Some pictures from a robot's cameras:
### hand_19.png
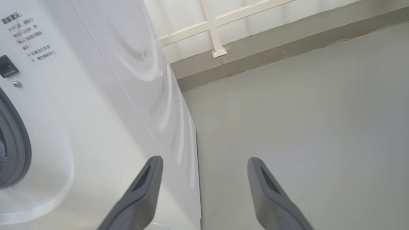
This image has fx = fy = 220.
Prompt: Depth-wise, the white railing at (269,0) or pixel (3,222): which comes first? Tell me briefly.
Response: Pixel (3,222) is closest.

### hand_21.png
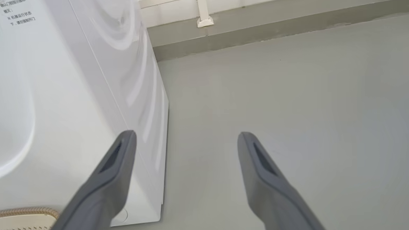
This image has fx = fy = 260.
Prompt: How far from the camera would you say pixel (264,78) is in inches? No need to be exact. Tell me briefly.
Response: Depth: 34 inches.

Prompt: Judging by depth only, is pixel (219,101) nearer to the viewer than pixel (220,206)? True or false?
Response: False.

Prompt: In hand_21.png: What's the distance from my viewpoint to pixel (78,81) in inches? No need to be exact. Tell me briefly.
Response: Estimated at 12 inches.

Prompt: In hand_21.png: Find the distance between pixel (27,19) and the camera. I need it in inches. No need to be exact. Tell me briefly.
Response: About 10 inches from the camera.

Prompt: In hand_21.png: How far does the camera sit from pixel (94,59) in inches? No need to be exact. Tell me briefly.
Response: It's roughly 13 inches from the lens.

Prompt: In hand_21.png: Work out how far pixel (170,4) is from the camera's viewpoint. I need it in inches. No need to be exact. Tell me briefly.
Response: Depth: 44 inches.

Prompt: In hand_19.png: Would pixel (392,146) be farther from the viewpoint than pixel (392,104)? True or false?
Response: False.

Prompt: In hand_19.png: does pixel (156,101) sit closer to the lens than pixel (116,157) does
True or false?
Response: False.

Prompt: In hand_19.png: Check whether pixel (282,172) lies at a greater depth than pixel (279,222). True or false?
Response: True.

